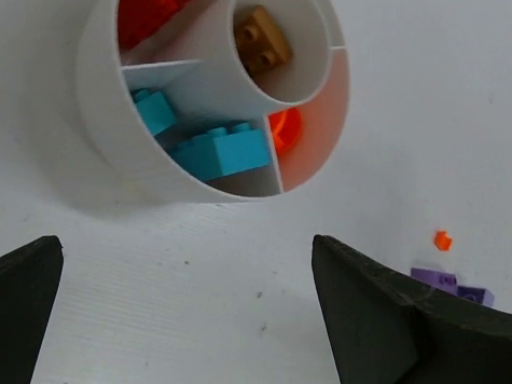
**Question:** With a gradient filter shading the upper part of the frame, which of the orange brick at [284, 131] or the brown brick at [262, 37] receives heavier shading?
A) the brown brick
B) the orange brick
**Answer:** A

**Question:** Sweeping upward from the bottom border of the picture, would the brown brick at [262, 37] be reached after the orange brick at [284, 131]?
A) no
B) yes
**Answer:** B

